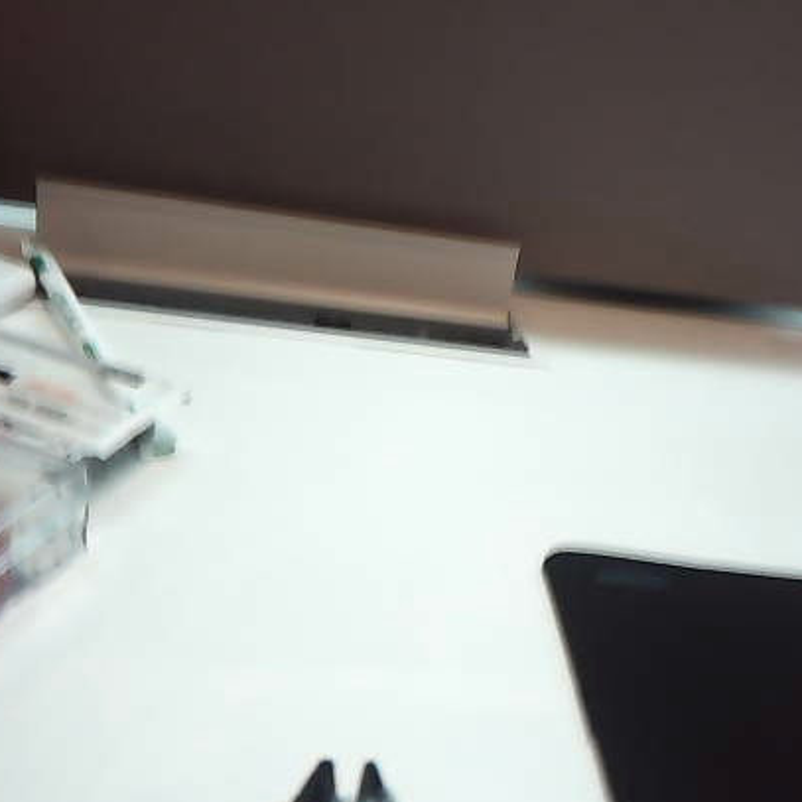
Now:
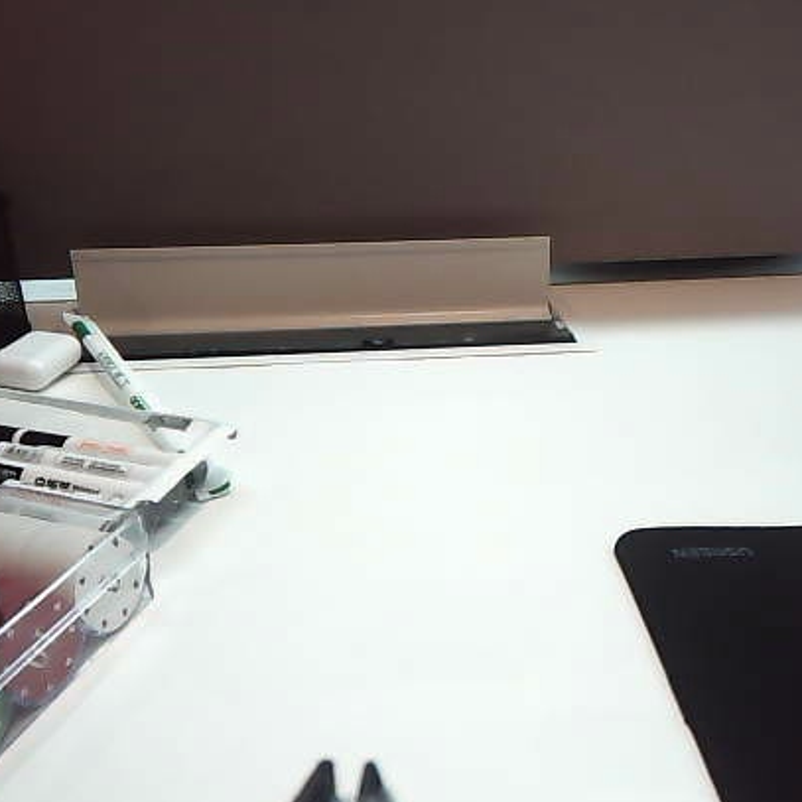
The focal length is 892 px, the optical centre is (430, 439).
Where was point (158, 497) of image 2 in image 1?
[106, 455]
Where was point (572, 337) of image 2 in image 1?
[526, 351]
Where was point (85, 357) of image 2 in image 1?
[40, 293]
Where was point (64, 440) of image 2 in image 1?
[11, 379]
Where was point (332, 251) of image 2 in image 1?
[304, 226]
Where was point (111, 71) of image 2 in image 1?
[107, 8]
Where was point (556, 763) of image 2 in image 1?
[461, 764]
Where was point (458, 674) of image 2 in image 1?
[378, 667]
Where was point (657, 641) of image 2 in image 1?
[569, 659]
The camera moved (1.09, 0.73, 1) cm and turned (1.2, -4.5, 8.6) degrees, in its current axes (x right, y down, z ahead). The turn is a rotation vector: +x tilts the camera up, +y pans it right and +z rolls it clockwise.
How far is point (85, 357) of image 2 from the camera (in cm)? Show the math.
In image 1: (40, 293)
Lens distortion: small
With the camera's turn undone = (40, 293) rotated by (-1.2, 4.5, -8.6) degrees = (106, 369)
Parallax in x = 106 - 85 = 21 px
Pixels from centre = 106 - 430 = -324 px
Depth = (focal length * move right - pixels from centre * move ahead) / parallax = (892 * 1.09 - (-324) * 1) / 21 = (972.28 - (-324)) / 21 = 1296.28 / 21 = 61.7 cm
